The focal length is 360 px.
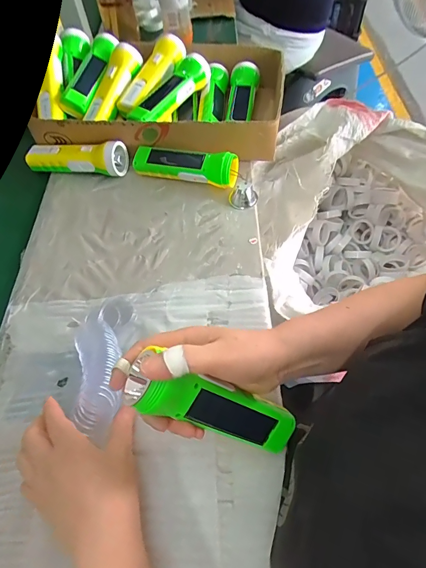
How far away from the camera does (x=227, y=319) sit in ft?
1.44

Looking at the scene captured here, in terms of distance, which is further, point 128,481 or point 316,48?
point 316,48

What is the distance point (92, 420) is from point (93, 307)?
0.433 ft

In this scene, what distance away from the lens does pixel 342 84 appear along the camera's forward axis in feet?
3.06

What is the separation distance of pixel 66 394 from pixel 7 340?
0.341 ft

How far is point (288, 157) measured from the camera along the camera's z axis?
2.019 feet

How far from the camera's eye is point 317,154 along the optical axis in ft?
1.89

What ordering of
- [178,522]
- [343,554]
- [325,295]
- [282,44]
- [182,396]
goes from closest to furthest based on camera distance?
[343,554], [182,396], [178,522], [325,295], [282,44]

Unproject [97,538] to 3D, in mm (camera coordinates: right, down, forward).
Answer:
(-85, 189, 270)

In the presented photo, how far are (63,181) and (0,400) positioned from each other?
1.024 ft

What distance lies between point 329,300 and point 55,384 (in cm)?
51.2

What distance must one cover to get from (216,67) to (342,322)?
42.4 cm

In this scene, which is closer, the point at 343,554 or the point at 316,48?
the point at 343,554

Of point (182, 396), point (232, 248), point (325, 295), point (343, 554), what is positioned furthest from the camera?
point (325, 295)

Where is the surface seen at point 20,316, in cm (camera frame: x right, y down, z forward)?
(-23.1, 3.9, 43.8)

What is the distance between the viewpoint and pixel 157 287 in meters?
0.47

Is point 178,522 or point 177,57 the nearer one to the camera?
point 178,522

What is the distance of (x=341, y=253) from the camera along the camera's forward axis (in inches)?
29.49

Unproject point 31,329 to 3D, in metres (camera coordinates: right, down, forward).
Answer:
(-0.215, 0.054, 0.431)

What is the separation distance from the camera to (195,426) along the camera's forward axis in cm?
29.9

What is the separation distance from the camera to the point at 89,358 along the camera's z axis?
40.9 cm

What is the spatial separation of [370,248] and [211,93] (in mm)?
453

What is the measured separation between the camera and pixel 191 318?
44.0 cm
